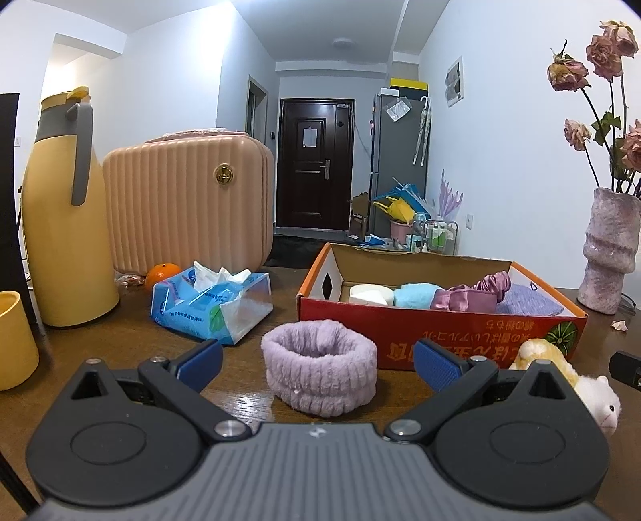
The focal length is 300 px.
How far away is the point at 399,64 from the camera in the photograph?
9.810ft

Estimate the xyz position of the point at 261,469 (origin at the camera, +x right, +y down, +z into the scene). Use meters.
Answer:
(-0.011, 0.038, 0.046)

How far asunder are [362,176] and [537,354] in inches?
181.53

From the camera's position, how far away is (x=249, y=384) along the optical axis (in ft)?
0.827

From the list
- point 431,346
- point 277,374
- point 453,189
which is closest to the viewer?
point 431,346

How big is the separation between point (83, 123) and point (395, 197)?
267.1 cm

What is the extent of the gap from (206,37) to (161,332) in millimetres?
3012

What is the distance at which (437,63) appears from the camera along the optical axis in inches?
85.36

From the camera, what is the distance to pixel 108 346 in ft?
0.899

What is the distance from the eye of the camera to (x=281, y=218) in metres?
4.884

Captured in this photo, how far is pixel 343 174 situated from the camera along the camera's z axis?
4564mm

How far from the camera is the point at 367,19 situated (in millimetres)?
2366

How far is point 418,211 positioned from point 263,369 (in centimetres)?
231.7

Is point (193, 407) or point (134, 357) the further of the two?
point (134, 357)

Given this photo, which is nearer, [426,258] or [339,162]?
[426,258]

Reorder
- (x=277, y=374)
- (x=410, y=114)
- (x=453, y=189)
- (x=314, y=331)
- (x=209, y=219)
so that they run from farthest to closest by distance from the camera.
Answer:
(x=410, y=114)
(x=453, y=189)
(x=209, y=219)
(x=314, y=331)
(x=277, y=374)

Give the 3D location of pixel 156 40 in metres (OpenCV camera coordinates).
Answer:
(-1.696, -2.364, 2.094)

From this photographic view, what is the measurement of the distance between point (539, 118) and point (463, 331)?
117.8 centimetres

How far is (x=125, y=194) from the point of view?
41.2 centimetres

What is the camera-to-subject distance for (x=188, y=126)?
236.9 cm

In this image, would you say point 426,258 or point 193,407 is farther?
point 426,258

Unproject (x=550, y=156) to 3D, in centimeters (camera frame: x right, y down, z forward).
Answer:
(88.3, -42.3, 83.4)

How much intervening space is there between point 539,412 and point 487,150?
1.761 metres
